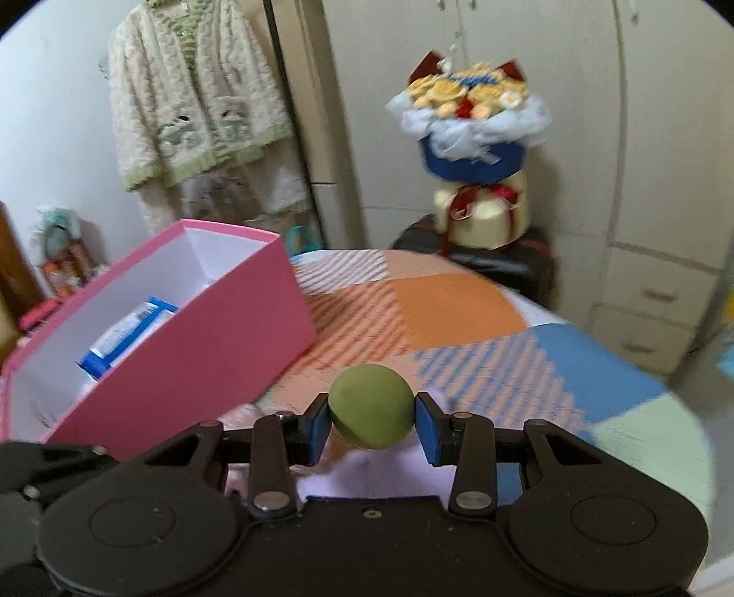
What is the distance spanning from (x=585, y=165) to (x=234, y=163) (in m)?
0.971

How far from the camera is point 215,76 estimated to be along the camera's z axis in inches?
29.51

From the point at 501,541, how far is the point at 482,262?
64.9 cm

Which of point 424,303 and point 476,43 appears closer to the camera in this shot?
point 424,303

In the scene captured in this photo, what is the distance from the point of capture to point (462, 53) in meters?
0.559

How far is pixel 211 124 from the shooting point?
0.806 meters

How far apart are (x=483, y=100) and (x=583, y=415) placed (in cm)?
47.2

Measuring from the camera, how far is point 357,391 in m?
0.129

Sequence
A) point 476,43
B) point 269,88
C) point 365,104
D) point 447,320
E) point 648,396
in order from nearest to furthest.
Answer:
point 648,396 → point 447,320 → point 476,43 → point 365,104 → point 269,88

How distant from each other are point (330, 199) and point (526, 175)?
28.22 inches

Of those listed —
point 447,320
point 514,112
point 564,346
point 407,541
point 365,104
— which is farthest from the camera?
point 365,104

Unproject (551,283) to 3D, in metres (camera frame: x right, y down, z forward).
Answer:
(0.398, -0.093, 0.679)

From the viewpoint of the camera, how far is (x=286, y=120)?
0.914 meters

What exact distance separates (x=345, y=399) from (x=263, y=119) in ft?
3.469

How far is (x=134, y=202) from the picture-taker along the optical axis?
121.1 cm

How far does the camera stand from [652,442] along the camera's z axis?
0.611 ft

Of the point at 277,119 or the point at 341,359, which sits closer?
the point at 341,359

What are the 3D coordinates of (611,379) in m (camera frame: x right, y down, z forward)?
(0.207, 0.046, 0.240)

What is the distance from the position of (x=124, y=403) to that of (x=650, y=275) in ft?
3.259

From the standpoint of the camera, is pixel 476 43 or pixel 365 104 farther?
pixel 365 104

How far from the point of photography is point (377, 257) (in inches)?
17.36

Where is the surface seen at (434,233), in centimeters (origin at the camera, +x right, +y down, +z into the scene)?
(14.1, -20.5, 73.7)

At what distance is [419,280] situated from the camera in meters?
0.387
